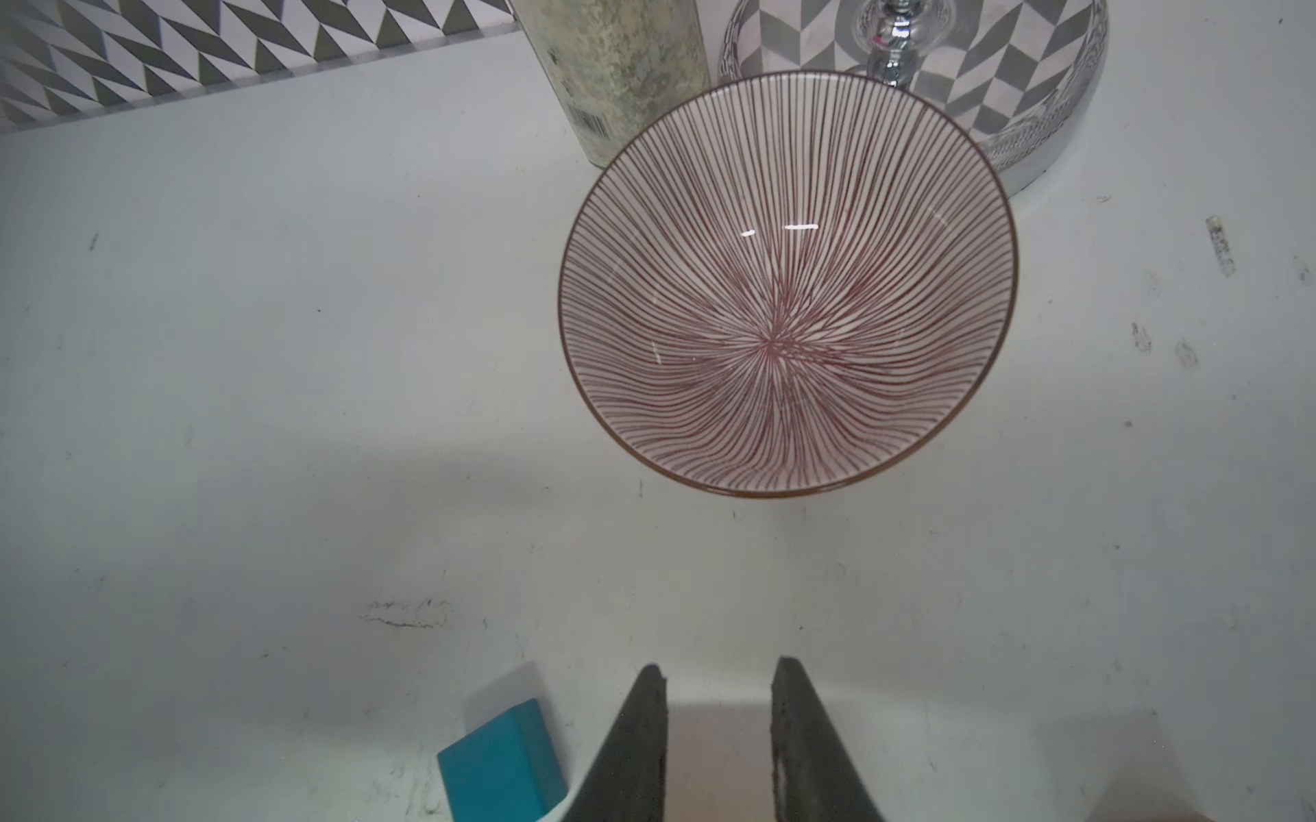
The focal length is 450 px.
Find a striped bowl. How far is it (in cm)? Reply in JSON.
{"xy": [784, 178], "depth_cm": 14.4}
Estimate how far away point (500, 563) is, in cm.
16.9
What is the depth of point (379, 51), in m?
0.28
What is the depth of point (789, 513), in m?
0.15
